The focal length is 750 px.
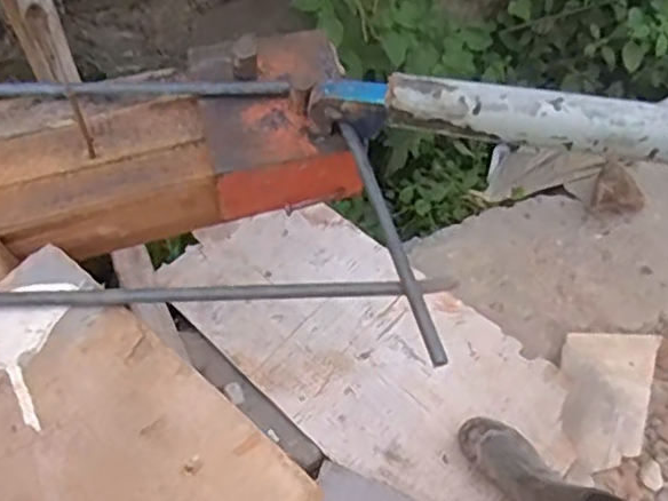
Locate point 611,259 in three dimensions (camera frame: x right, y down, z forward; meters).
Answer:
(0.556, 0.017, 1.521)

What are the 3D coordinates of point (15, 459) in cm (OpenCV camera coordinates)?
(-14.8, 9.7, 34.9)

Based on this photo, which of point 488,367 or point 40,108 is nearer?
point 40,108

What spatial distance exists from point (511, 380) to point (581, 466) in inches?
7.24

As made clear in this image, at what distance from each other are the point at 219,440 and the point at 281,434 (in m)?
1.007

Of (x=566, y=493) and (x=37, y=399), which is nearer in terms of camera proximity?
(x=37, y=399)

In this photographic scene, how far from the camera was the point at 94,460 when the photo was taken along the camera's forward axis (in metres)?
0.348

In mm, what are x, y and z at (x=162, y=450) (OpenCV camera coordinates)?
(-79, 93, 349)

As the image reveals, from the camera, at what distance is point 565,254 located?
1519 mm

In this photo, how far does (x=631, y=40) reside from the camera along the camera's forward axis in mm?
1804

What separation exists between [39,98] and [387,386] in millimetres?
1019

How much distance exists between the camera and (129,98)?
0.453 m

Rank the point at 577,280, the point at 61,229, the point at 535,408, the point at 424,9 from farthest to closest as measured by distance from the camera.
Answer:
1. the point at 424,9
2. the point at 577,280
3. the point at 535,408
4. the point at 61,229

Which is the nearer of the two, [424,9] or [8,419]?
[8,419]

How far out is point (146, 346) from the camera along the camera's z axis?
1.233ft

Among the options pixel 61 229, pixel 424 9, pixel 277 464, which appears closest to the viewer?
pixel 277 464

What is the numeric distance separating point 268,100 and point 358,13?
1.096 m

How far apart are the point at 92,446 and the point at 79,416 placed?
1.6 centimetres

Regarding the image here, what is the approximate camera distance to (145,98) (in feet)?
1.489

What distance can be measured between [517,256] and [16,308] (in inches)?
48.58

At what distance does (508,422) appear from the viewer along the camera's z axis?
1.340 metres

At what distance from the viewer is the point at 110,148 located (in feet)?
1.446

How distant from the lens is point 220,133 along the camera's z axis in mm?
435
